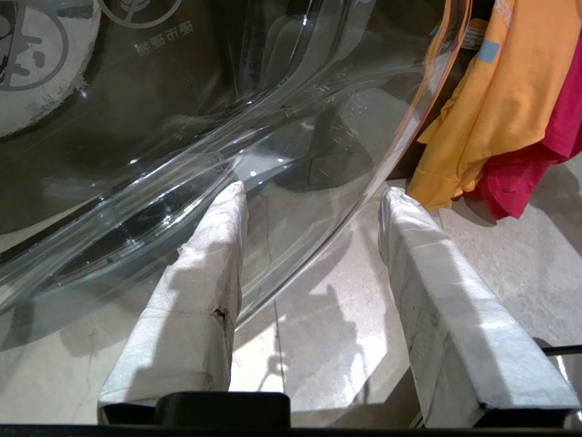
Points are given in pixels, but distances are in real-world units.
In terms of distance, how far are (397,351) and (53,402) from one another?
0.60m

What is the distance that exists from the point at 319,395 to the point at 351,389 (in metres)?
0.06

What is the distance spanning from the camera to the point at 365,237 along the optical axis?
78.6cm

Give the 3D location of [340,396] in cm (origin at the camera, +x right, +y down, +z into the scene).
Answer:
(8.6, 31.2, 68.3)

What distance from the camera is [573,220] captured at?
0.79 meters

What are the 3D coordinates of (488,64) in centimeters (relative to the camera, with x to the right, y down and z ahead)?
(24.1, -18.8, 48.7)

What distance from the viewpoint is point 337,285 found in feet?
2.47

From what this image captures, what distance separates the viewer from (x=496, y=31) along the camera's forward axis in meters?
0.46

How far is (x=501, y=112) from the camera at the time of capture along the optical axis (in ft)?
1.70

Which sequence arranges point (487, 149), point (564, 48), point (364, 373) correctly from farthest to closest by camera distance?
1. point (364, 373)
2. point (487, 149)
3. point (564, 48)

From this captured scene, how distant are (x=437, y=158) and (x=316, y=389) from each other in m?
0.44

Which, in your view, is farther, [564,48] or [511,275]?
[511,275]

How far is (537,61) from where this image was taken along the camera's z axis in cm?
47.0

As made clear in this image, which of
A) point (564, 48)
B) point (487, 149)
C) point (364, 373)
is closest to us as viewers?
point (564, 48)

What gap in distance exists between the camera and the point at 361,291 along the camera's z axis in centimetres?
74.8

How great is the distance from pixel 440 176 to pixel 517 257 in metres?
0.26

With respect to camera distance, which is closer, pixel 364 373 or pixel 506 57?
pixel 506 57

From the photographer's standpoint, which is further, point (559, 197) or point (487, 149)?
point (559, 197)

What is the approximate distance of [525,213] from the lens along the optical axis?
31.34 inches

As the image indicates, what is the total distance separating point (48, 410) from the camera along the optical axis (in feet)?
2.06

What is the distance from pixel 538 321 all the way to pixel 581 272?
0.438 ft

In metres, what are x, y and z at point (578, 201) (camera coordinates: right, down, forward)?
(0.577, -0.033, 0.804)

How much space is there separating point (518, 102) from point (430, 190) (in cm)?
21.9
